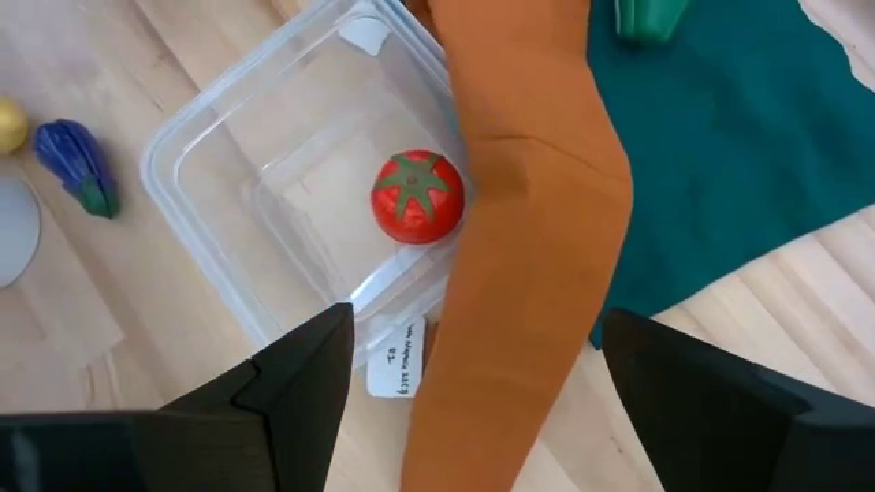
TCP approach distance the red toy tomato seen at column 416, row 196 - 14.2 cm.
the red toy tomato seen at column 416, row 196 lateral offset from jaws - 2.0 cm to the left.
